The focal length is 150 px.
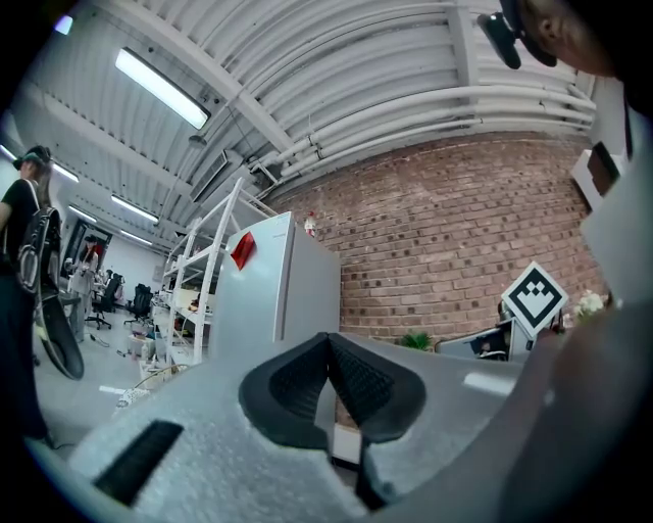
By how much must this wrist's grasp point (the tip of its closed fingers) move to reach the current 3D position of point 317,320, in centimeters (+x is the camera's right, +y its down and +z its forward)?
(-5.3, 24.9, 58.5)

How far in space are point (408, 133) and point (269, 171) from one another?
1.483m

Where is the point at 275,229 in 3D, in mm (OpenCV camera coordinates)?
(-213, -112, 618)

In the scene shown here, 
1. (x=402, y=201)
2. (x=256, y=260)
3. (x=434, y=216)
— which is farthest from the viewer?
(x=402, y=201)

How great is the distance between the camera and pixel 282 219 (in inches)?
24.47

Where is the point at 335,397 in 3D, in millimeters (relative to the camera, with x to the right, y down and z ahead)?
(46, 836, 719)

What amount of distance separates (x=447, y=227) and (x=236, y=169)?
220.2cm

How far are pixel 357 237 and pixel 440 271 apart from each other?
0.604 m

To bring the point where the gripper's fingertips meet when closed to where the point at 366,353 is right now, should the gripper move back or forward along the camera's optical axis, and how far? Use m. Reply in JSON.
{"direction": "back", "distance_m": 0.035}

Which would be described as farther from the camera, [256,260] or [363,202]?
[363,202]

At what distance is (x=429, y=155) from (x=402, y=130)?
0.324 meters

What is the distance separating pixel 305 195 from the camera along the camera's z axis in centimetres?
164.2

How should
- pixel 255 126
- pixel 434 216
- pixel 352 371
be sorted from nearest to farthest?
pixel 352 371 < pixel 434 216 < pixel 255 126

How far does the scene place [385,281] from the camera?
92.6 centimetres

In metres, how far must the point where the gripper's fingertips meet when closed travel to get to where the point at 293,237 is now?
0.555

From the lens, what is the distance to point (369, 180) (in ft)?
4.166

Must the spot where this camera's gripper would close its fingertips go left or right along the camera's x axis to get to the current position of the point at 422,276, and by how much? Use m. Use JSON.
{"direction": "right", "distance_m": 0.557}

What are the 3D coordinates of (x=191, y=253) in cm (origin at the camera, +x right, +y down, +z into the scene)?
(-152.9, -2.7, 140.5)

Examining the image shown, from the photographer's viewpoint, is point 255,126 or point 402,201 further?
point 255,126

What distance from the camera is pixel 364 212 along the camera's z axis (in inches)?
46.35

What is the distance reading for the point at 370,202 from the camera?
118.3cm

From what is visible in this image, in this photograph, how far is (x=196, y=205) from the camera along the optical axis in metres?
2.425

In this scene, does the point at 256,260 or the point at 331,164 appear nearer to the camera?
the point at 256,260

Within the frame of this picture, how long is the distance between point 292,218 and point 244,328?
48.2cm

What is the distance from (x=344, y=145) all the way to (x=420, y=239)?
1.053 m

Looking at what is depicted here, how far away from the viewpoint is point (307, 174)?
5.602 feet

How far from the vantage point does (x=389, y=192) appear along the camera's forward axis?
1130mm
